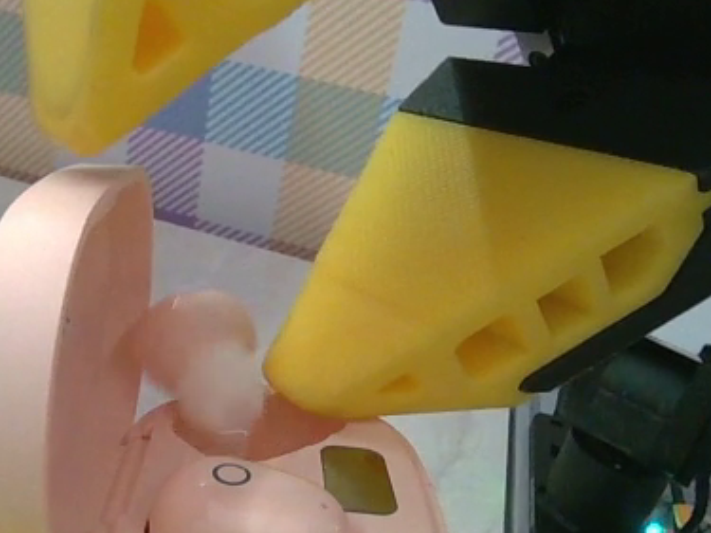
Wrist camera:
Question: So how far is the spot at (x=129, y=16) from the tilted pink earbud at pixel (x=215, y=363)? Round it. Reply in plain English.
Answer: From the spot at (x=129, y=16) to the tilted pink earbud at pixel (x=215, y=363) it is 5 centimeters.

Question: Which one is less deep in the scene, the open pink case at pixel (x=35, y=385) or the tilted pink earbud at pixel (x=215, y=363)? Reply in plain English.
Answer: Between the open pink case at pixel (x=35, y=385) and the tilted pink earbud at pixel (x=215, y=363), the one more in the foreground is the open pink case.

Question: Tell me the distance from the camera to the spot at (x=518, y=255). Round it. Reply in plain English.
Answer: The spot at (x=518, y=255) sits 10 centimeters from the camera.

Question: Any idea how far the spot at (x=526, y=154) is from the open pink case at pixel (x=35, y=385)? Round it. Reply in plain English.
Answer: A straight line from the spot at (x=526, y=154) to the open pink case at pixel (x=35, y=385) would be 9 centimeters long.

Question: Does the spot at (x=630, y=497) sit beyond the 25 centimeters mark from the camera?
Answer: yes

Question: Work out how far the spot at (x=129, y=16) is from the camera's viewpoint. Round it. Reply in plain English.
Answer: As far as I can tell, the spot at (x=129, y=16) is 6 centimeters from the camera.

